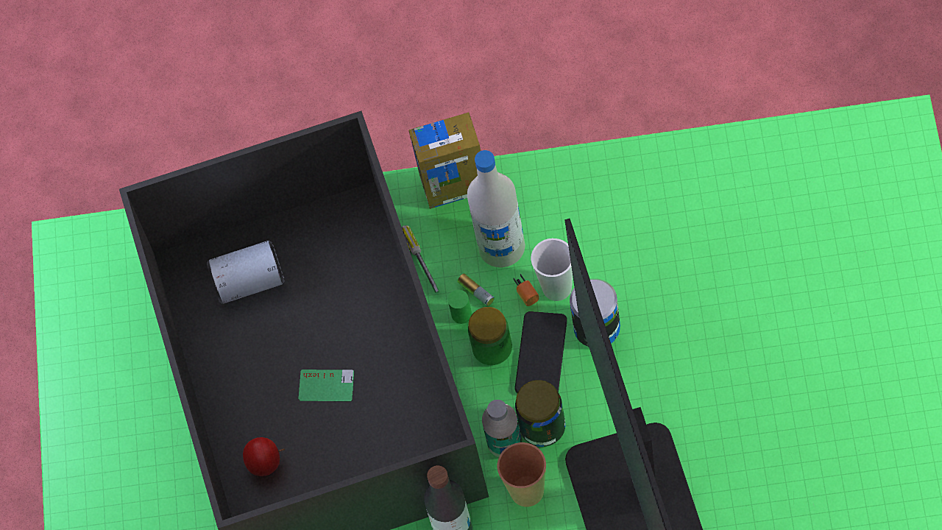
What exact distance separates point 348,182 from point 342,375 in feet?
1.10

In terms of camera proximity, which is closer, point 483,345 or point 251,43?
point 483,345

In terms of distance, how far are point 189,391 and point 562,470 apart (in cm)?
59.1

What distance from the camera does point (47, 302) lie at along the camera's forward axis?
14.804ft

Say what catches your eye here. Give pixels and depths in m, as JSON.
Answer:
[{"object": "card", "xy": [326, 385], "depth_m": 4.395}, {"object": "battery", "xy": [475, 289], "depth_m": 4.428}]

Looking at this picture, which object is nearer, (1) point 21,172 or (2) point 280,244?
(2) point 280,244

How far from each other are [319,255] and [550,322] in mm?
400

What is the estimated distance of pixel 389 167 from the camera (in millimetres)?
5317

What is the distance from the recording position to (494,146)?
531.5 centimetres

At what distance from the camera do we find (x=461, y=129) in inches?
172.96

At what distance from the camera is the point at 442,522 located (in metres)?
4.16

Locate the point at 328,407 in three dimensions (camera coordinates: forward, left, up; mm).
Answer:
(4379, 225, -225)

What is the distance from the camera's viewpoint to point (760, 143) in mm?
4514

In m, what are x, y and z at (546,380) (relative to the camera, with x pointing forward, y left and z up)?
(4.358, -0.119, -0.181)

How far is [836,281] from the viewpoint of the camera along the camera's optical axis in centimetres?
439.3

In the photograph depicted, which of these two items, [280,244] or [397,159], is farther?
[397,159]

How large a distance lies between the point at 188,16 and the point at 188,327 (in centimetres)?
120.7

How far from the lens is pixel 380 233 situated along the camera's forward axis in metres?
4.50
